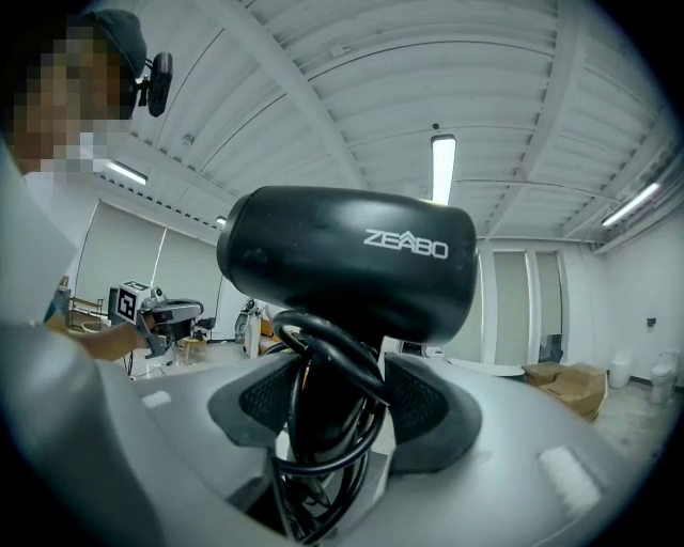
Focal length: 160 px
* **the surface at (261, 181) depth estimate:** 1.88 m.
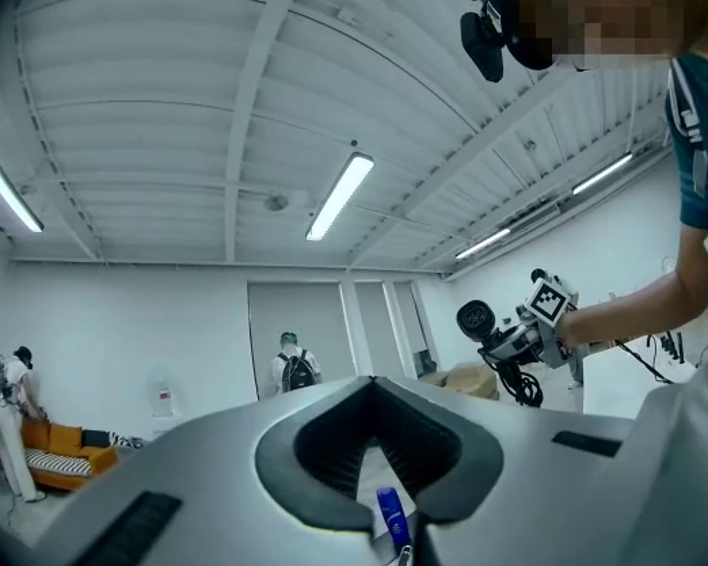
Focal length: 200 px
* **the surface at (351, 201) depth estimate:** 2.29 m.
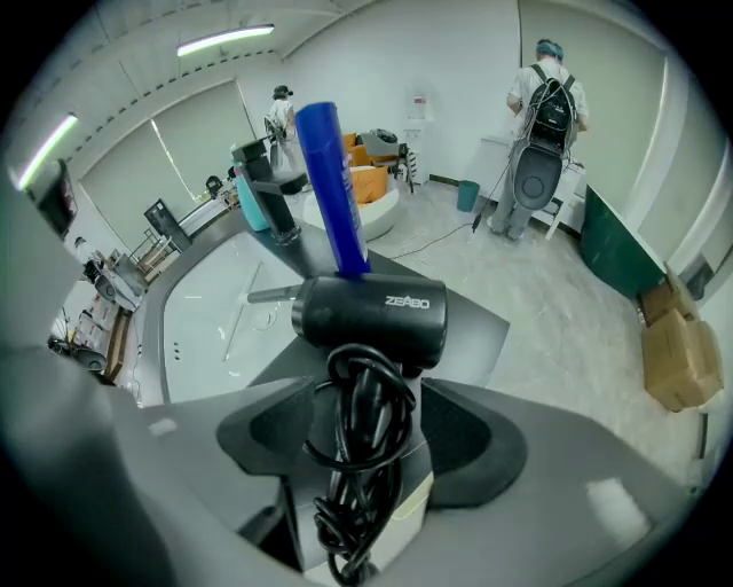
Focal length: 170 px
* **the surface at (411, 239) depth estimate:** 1.50 m.
